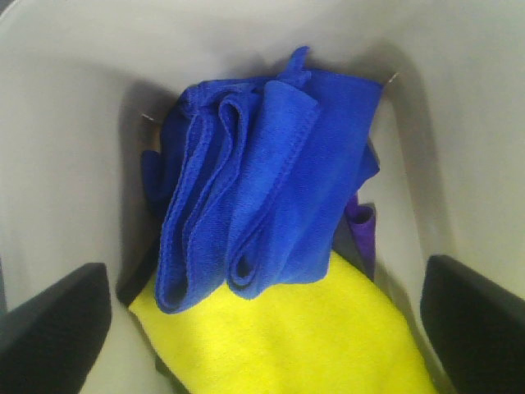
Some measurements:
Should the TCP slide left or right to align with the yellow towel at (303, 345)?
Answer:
From what I can see, right.
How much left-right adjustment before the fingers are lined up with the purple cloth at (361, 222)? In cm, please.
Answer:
Approximately 9 cm right.
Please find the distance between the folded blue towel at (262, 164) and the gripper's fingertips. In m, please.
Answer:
Distance is 0.14 m.
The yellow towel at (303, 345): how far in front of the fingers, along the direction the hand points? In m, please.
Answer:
0.14 m.
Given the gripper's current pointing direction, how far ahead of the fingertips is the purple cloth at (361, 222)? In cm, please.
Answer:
Roughly 21 cm.
